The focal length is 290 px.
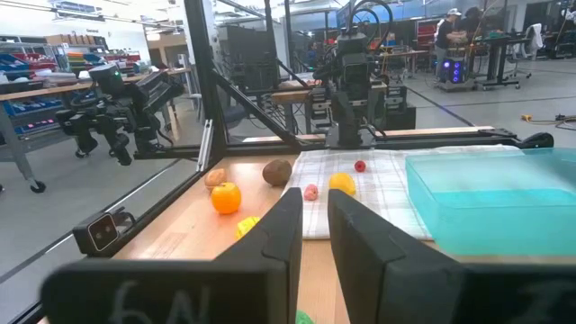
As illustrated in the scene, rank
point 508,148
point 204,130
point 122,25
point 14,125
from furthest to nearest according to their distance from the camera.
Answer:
point 122,25 → point 14,125 → point 204,130 → point 508,148

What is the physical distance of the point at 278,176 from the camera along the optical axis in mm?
589

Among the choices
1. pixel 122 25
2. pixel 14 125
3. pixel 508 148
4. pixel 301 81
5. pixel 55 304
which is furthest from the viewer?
pixel 122 25

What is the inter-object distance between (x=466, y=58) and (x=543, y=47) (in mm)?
1287

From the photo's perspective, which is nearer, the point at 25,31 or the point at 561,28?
the point at 25,31

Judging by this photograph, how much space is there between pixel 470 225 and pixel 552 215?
0.257ft

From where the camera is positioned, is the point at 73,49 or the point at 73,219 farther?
the point at 73,49

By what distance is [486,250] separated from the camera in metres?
0.337

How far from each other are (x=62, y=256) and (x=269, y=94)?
1.721m

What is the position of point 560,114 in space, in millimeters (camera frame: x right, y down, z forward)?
(3131, -521, 3308)

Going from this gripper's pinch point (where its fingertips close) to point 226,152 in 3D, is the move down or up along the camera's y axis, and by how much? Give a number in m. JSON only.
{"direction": "up", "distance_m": 0.041}

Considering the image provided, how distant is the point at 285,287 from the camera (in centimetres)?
6.2

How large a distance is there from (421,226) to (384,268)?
15.56 inches

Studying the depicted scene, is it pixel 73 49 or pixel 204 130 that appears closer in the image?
pixel 204 130

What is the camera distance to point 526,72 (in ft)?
16.737

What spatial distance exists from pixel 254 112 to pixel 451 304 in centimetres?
74.7

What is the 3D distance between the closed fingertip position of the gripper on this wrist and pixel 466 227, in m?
0.296

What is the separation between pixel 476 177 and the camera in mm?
487

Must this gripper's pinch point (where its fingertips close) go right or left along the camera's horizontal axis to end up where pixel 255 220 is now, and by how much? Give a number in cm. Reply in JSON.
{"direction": "left", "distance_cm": 5.4}

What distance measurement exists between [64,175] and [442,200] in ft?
13.188

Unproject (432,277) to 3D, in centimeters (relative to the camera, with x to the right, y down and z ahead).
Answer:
(2.3, 1.8, 4.6)

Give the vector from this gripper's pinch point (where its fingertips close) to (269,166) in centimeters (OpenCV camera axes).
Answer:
(-4.6, -0.7, 49.0)

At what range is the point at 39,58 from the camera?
363.1 cm

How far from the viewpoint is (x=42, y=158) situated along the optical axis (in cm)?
408.5

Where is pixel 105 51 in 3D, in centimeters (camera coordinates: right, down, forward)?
(-261.3, -156.8, 418.0)

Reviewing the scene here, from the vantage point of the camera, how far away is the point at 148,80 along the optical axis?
0.794 meters

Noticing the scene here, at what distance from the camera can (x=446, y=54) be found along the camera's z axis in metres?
4.810
